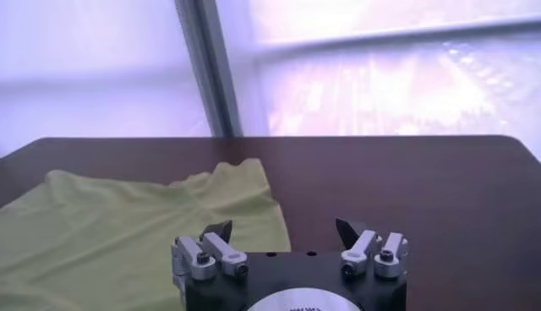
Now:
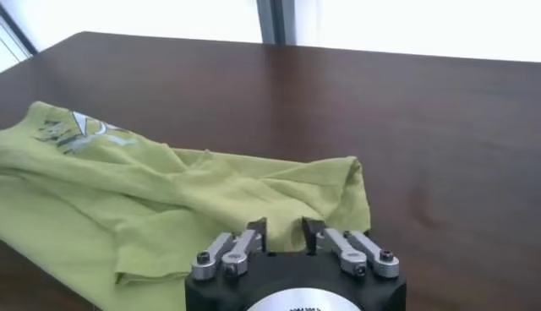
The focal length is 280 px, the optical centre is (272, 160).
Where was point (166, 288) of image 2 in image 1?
out of view
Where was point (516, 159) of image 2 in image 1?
[408, 239]
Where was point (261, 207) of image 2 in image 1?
out of view
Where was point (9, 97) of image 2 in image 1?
out of view
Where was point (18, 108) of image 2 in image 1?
out of view
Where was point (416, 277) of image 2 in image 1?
out of view
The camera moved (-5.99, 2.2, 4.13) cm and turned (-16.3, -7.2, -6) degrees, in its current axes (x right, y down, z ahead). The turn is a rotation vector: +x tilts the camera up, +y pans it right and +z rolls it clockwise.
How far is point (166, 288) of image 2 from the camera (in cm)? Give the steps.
Same point in image 1: out of view, so can't triangulate
Estimated depth ~ 26.4 cm
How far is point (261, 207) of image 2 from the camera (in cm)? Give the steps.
Same point in image 1: out of view, so can't triangulate
Estimated depth ~ 28.2 cm
